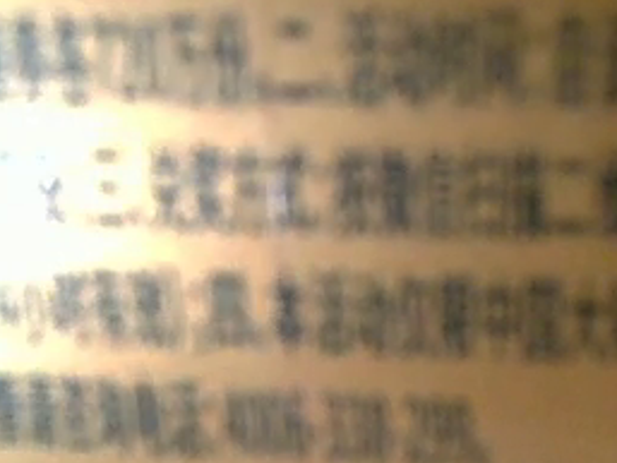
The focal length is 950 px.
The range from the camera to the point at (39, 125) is 52 millimeters.
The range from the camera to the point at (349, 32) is 48 millimeters.
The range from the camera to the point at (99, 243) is 51 millimeters.
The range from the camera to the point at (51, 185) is 52 millimeters.
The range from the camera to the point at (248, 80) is 49 millimeters.
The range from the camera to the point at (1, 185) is 53 millimeters.
